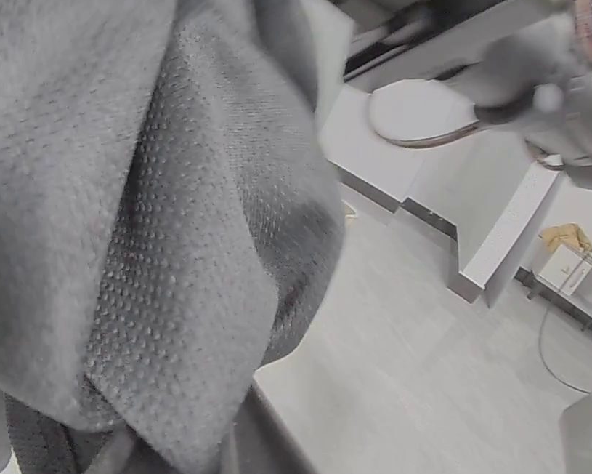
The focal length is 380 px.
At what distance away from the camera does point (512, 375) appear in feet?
4.722

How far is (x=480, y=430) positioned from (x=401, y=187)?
5.471ft

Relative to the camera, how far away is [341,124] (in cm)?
244.3

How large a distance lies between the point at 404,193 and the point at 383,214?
0.250 m

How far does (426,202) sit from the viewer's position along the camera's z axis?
260.6 centimetres

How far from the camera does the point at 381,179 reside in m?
2.488

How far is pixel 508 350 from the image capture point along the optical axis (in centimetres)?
161.2

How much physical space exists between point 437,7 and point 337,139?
2448 millimetres

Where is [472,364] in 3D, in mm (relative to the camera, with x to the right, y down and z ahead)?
(642, 467, 1355)

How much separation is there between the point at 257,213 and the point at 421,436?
103.6 centimetres

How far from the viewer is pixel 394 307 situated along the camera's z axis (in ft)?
4.683

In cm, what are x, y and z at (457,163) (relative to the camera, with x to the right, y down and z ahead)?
(107.9, -44.0, 245.1)

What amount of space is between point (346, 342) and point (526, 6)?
3.555 ft

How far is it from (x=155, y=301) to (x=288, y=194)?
1.59 inches

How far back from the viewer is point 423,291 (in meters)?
1.681

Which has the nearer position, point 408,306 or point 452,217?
point 408,306

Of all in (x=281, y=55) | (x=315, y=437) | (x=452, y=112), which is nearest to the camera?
(x=281, y=55)

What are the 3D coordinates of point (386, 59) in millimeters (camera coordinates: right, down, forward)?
(39, -68, 142)

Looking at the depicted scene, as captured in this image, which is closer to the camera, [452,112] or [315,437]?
[315,437]

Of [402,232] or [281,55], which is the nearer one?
[281,55]

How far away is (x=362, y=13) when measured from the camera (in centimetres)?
13.1

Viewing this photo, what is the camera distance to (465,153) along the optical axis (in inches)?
94.69

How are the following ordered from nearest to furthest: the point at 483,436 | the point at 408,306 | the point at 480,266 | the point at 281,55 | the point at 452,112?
the point at 281,55
the point at 483,436
the point at 408,306
the point at 480,266
the point at 452,112
